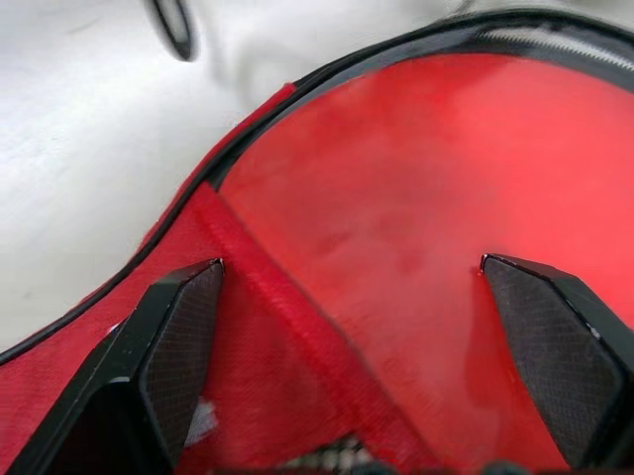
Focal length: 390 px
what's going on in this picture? a gripper with two dark fingers is over a red fabric and shiny plastic item with black edging, lying on a pale surface.
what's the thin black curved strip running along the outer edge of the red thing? it looks like the black piping or trim along the edge of a red bag or pouch.
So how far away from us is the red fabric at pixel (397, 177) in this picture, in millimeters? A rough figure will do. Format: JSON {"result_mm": 113}
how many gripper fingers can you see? two of them
